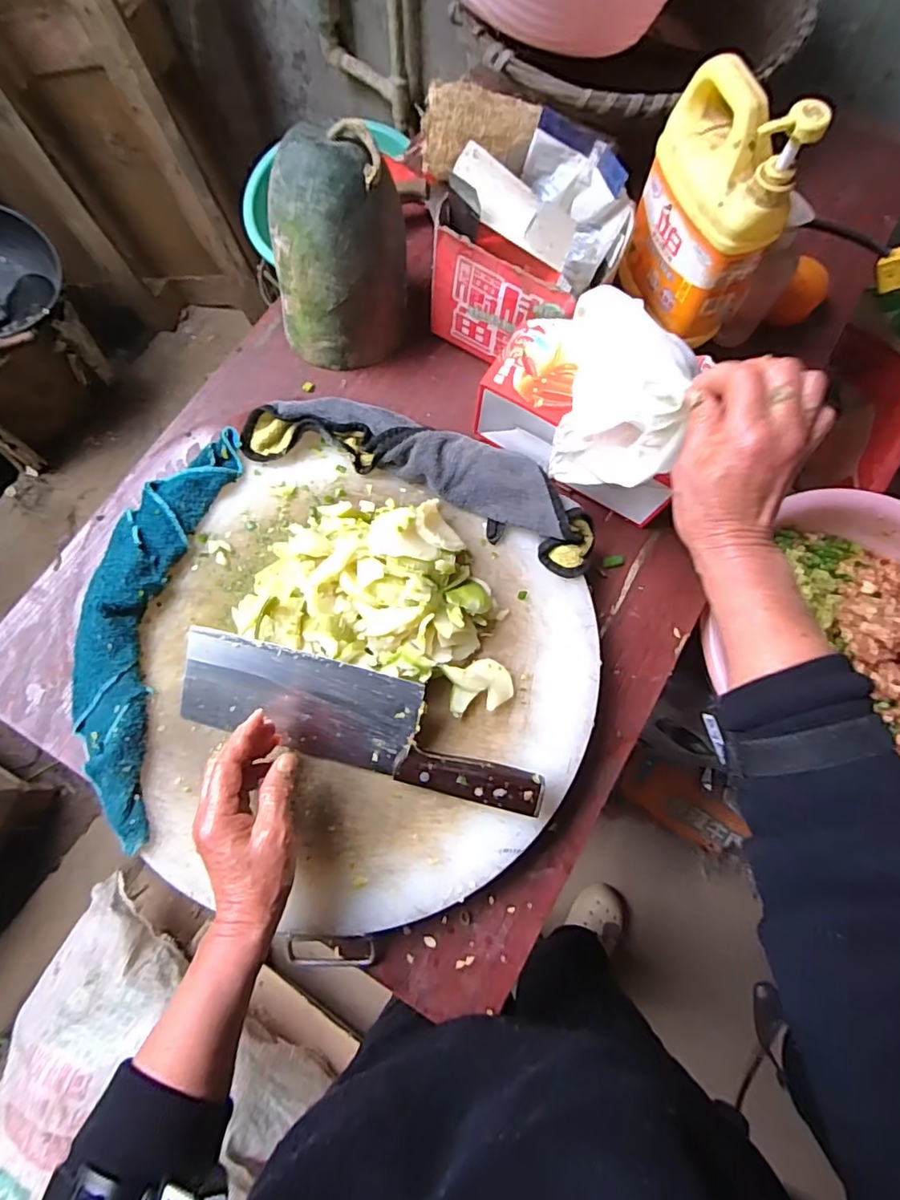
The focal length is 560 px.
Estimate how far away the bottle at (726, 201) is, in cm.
53.2
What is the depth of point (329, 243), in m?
0.509
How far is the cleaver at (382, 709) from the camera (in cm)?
47.4
